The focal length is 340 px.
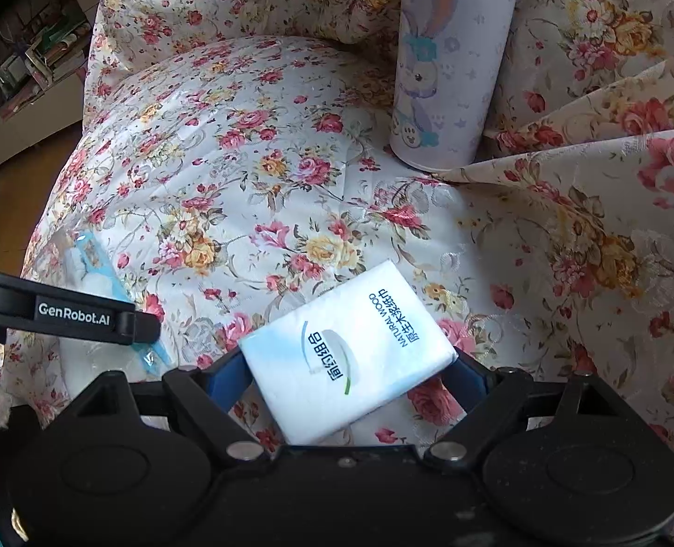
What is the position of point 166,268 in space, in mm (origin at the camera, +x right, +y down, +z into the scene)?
(-119, -3, 222)

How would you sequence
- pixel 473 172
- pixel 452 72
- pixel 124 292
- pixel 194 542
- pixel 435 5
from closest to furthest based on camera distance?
pixel 194 542, pixel 435 5, pixel 452 72, pixel 473 172, pixel 124 292

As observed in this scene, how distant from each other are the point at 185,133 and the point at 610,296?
0.354 m

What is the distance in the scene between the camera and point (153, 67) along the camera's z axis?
423 mm

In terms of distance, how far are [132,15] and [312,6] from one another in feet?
0.997

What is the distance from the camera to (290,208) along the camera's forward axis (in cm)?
22.6

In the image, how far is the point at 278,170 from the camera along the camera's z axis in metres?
0.251

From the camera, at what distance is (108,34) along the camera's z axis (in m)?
0.393

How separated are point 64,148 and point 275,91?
1.547 m

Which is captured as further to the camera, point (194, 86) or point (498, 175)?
point (194, 86)

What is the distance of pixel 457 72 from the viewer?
0.159 meters

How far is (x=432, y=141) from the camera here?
0.203 m

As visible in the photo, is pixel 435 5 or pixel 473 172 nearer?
pixel 435 5

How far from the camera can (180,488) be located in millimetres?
44

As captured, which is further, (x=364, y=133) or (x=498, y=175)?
(x=364, y=133)

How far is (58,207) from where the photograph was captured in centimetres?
29.4

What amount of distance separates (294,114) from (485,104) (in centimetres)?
16.8

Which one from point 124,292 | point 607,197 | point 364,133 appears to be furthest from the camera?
point 364,133

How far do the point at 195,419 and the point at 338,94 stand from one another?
0.993 ft

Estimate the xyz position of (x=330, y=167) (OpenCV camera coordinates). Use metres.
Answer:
(-0.005, -0.076, 0.242)

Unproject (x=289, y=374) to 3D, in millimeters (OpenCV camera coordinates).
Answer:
(-16, 34, 113)

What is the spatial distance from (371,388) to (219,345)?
114 mm

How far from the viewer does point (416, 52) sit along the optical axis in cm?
16.1
